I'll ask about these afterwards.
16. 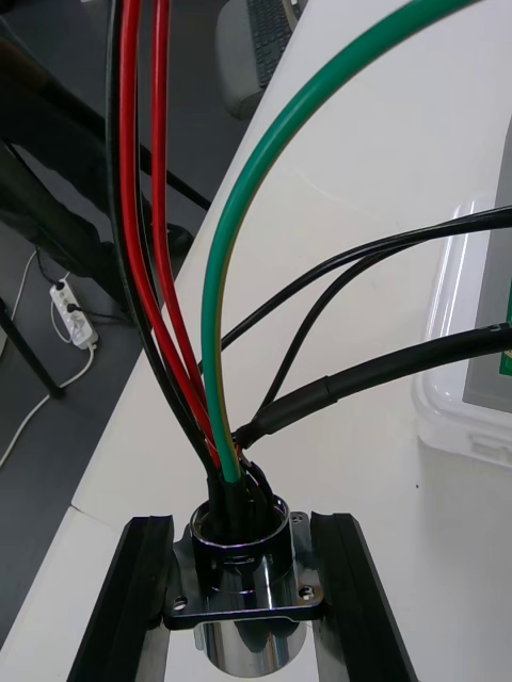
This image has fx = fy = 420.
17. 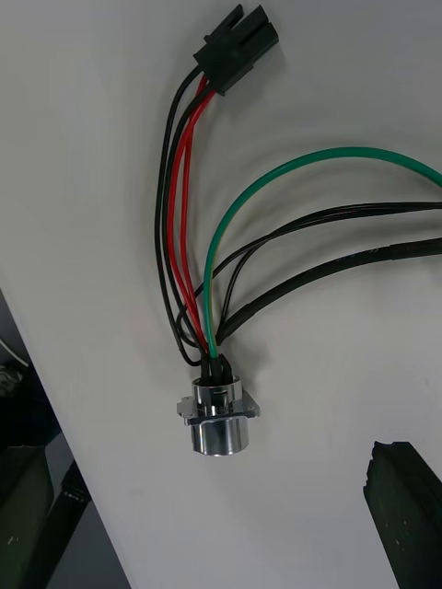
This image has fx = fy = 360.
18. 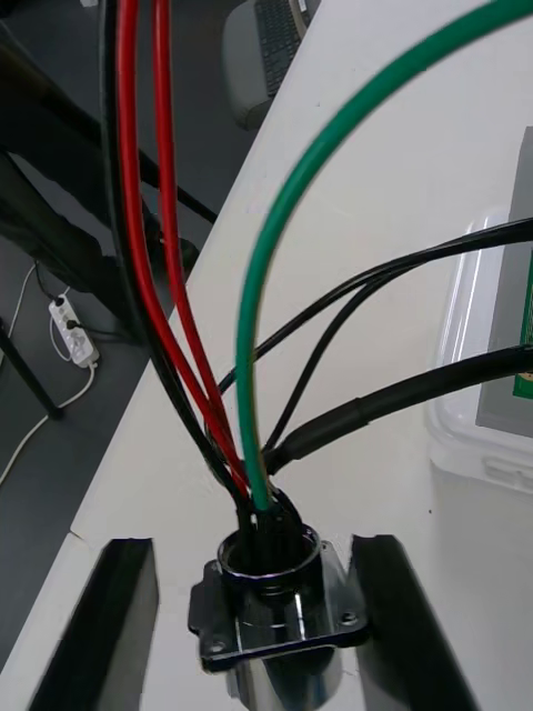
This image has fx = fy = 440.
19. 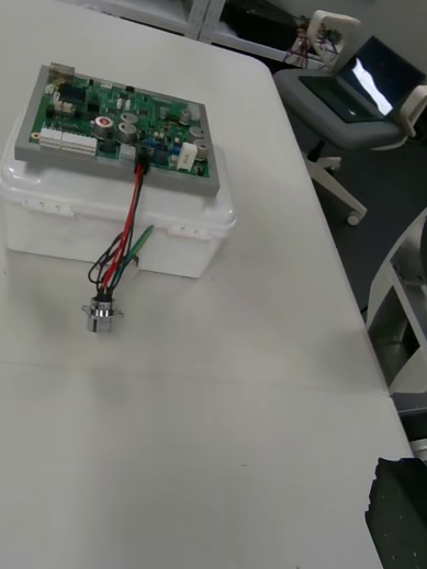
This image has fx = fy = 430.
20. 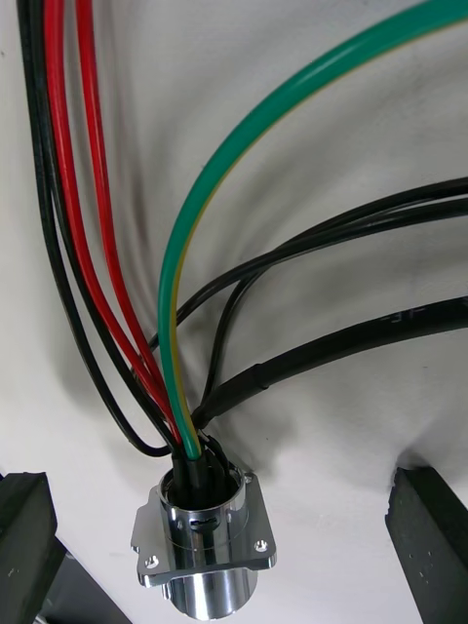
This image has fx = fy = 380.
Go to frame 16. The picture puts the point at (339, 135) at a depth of 45.5 centimetres.
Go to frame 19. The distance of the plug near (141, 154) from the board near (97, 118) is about 6.0 centimetres.
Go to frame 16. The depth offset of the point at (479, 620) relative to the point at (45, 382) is -101.2 centimetres.
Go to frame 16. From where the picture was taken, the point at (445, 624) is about 24.7 centimetres away.
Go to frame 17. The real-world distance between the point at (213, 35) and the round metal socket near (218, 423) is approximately 13.9 centimetres.
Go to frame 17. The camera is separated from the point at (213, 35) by 11.1 centimetres.
